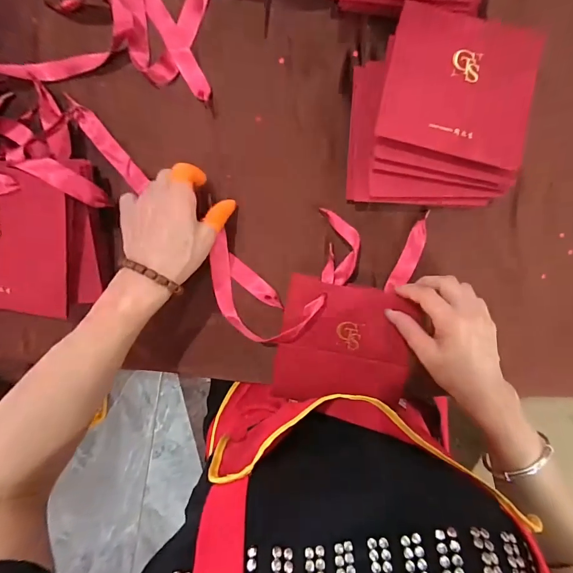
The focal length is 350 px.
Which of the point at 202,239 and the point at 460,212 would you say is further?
the point at 460,212

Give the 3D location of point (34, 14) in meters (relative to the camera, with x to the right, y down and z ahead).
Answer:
(-0.255, -0.281, 0.376)

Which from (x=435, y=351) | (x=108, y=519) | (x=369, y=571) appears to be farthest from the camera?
(x=108, y=519)

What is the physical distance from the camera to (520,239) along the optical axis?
1.182 feet

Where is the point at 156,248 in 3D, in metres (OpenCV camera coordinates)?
(-0.109, -0.033, 0.307)

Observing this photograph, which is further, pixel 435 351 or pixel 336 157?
pixel 336 157

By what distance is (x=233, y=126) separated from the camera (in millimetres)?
370

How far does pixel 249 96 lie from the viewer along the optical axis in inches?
14.39

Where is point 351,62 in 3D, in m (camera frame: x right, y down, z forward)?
(0.070, -0.234, 0.351)

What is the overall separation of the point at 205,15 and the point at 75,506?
1.161 meters

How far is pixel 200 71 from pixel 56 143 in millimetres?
161

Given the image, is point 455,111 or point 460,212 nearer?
point 455,111

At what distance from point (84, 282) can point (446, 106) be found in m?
0.393

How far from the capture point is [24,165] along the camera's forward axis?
12.21 inches

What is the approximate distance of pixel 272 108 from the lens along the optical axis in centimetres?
36.6

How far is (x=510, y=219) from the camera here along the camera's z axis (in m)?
0.360

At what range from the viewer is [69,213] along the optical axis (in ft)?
1.098

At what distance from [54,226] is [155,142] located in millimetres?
126

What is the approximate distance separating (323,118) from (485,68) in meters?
0.158

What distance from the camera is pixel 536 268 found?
1.177 feet

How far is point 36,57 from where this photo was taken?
37.9cm

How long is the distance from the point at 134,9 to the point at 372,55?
0.806 feet

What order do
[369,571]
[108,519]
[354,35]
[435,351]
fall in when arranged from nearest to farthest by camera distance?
[369,571]
[435,351]
[354,35]
[108,519]
